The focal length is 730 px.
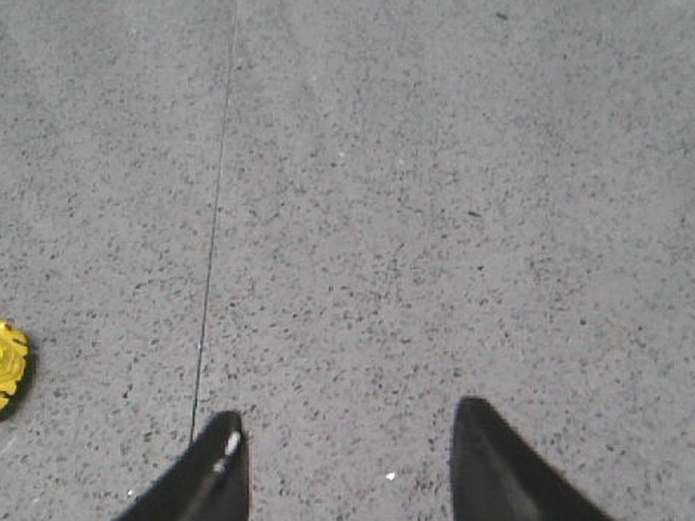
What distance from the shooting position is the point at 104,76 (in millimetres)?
454

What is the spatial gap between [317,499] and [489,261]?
0.417 feet

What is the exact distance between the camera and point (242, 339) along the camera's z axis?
303 millimetres

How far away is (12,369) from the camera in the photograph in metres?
0.292

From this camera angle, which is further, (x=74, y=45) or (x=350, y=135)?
(x=74, y=45)

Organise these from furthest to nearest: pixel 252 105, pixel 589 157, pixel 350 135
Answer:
pixel 252 105 → pixel 350 135 → pixel 589 157

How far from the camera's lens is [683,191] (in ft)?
1.091

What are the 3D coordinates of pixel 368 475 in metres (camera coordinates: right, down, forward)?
(0.007, 0.076, 0.256)

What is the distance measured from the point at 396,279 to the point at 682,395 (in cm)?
11.9

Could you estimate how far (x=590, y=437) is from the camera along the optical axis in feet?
0.844

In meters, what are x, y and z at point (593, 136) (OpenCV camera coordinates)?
(0.123, -0.062, 0.366)

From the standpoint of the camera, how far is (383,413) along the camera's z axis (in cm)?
27.2

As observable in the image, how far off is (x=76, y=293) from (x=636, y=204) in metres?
0.256

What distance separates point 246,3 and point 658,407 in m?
0.374

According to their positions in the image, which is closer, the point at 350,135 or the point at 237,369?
the point at 237,369

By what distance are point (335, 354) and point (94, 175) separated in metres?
0.181

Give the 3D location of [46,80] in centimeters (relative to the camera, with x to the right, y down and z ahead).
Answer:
(-18.8, -11.3, 45.9)

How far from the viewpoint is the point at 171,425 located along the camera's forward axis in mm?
279

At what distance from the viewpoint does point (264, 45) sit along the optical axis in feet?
1.508

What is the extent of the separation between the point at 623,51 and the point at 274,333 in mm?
261

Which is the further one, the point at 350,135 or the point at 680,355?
the point at 350,135

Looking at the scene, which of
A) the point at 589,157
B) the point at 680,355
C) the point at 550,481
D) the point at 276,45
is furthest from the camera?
the point at 276,45

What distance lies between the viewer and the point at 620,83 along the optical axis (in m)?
0.393
